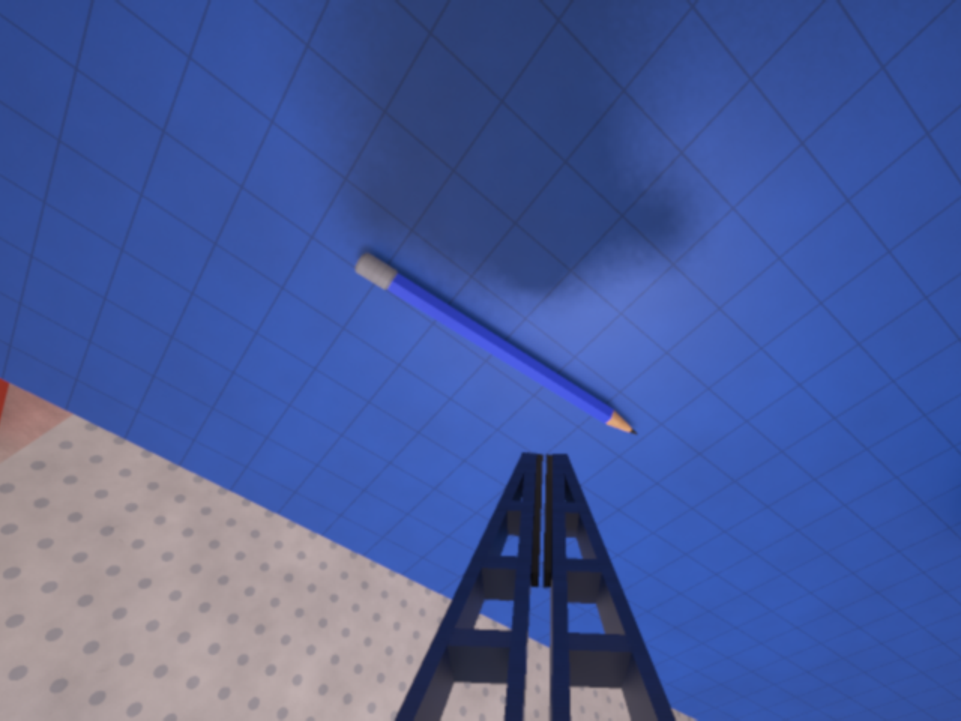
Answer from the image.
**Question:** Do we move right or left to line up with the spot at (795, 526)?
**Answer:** Right

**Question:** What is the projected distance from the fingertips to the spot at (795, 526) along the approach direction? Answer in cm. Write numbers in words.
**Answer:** Seven centimetres

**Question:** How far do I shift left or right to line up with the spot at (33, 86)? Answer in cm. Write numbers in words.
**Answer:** Left: seventeen centimetres

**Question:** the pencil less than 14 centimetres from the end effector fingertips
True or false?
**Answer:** True

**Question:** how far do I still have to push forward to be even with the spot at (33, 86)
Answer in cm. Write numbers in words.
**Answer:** Eight centimetres

